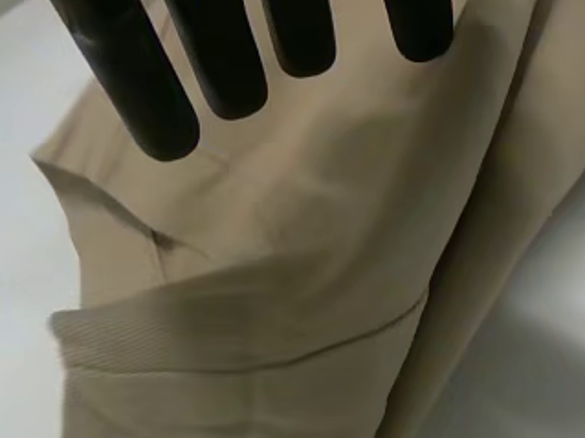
- far object pixel x=35, y=437 vs pixel x=162, y=85: pixel x=35, y=437
- viewer distance to pixel x=52, y=262: 33.8 centimeters
- pixel x=153, y=90 depth (from camera): 12.1 centimeters
